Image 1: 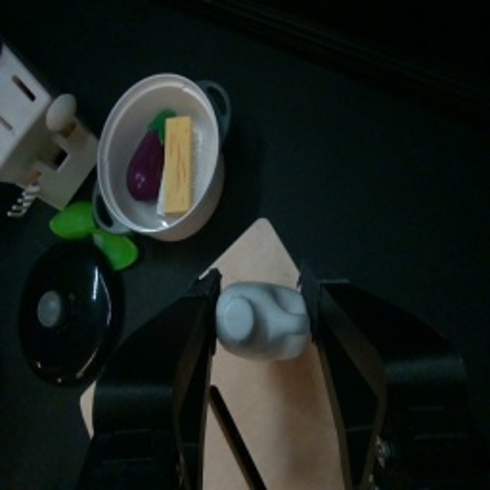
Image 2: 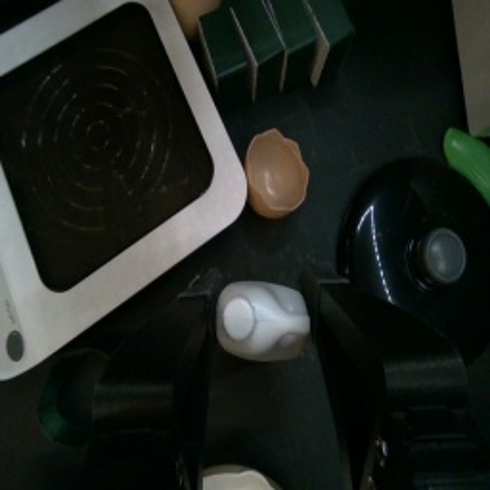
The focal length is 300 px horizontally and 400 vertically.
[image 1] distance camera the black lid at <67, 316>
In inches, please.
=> 11.1 in
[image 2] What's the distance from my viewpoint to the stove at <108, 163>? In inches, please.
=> 7.5 in
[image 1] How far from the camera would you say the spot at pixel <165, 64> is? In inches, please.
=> 13.4 in
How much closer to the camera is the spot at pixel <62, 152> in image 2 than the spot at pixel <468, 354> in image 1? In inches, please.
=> 1.6 in
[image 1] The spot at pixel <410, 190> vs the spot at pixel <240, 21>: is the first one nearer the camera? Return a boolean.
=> true
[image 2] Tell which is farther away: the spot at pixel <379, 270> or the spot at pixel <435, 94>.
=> the spot at pixel <435, 94>
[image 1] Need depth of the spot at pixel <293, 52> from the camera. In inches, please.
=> 12.3 in
